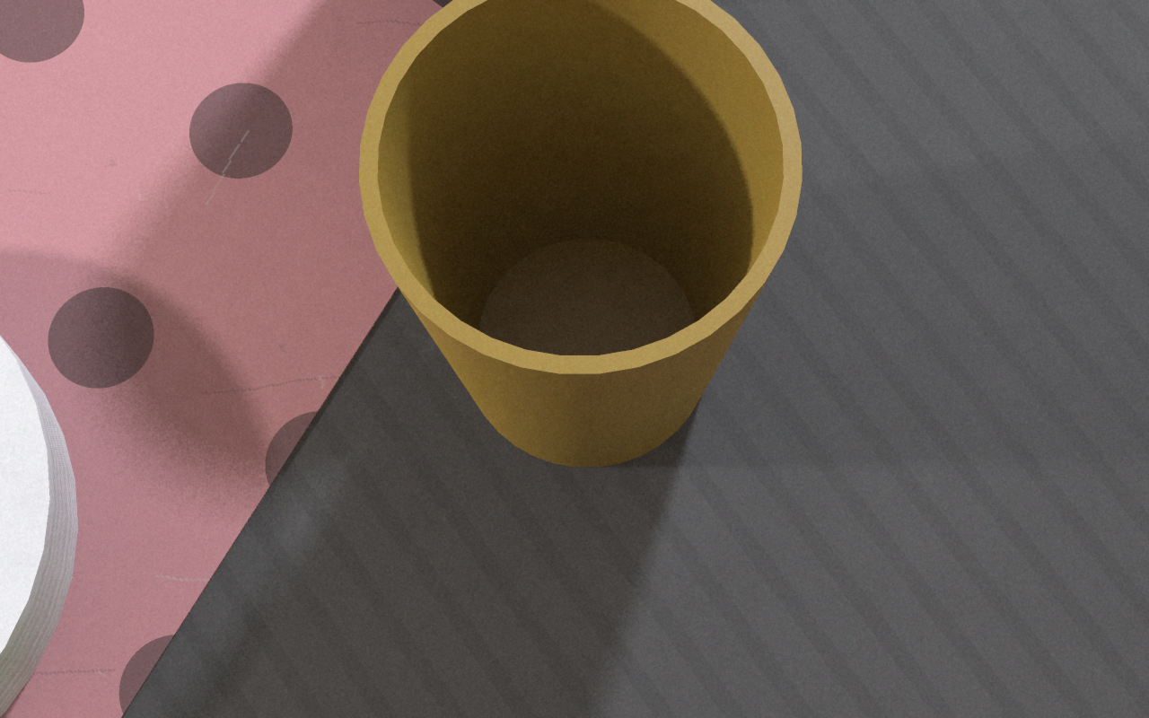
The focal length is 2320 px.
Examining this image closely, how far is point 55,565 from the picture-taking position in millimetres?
441

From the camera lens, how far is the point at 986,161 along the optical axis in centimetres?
47.7

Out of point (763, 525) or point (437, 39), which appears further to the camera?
point (763, 525)

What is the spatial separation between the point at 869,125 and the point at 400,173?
0.424 ft

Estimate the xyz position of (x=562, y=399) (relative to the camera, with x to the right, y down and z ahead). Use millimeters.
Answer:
(-2, 7, 385)

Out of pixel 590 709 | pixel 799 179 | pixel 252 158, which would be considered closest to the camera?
pixel 799 179

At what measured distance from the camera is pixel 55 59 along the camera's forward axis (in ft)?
1.60

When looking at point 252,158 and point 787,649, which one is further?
point 252,158

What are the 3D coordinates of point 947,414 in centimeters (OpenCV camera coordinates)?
(7.4, 1.1, 46.2)

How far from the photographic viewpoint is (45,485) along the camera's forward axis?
435 mm

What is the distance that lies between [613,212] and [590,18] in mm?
71

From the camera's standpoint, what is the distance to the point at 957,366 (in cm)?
46.4

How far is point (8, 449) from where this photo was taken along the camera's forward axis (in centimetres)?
43.7

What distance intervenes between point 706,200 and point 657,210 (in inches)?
0.89

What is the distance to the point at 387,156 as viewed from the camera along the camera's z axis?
38.0 centimetres

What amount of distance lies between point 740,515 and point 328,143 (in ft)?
0.38

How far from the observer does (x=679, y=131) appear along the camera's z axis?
41.7 cm
